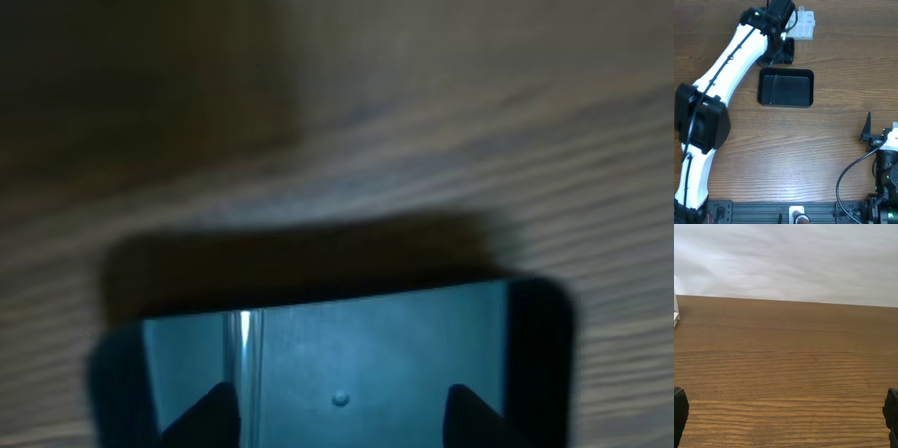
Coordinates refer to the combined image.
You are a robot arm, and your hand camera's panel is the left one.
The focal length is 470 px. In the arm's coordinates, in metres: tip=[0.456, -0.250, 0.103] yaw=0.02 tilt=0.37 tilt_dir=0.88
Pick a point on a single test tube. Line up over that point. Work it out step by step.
Single test tube: at (243, 376)
Where the gripper would land: (290, 273)
Gap right in the picture ≈ -0.022 m
Gap up in the picture ≈ -0.047 m
Picture right, in the arm's axes = (cos(yaw), sin(yaw)) = (cos(0.02), sin(0.02)) = (1.000, 0.020)
Picture up, in the arm's axes = (-sin(yaw), cos(yaw)) = (-0.020, 1.000)
Move = gap right * picture right + gap up * picture up = -0.022 * (1.000, 0.020) + (-0.047) * (-0.020, 1.000) = (-0.021, -0.047) m
New position = tip + move = (0.456, -0.250) + (-0.021, -0.047) = (0.435, -0.297) m
Distance to move = sqrt((-0.021)^2 + (-0.047)^2) = 0.051 m
Lined up before the move (within 0.02 m)? 0.051 >= 0.02, so no
